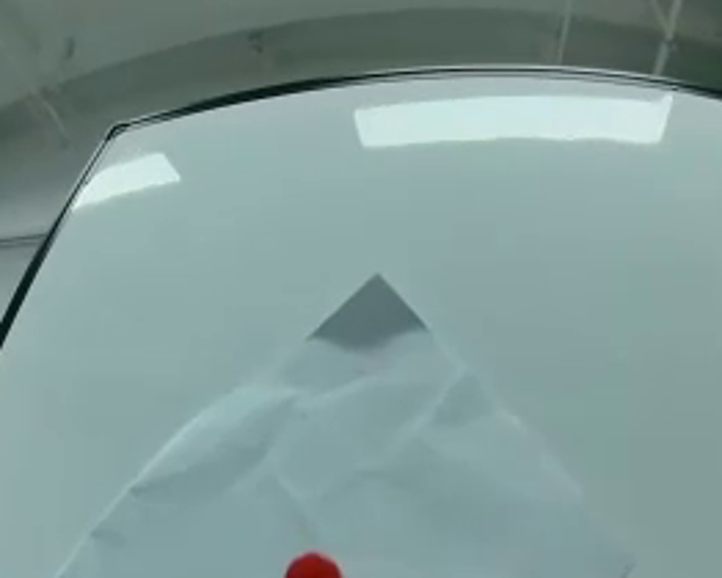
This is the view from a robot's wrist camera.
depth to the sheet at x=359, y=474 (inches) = 8
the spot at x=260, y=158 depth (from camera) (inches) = 15
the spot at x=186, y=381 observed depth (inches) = 10
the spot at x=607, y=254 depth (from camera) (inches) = 11
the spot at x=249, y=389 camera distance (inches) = 10
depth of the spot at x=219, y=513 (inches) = 8
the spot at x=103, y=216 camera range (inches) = 15
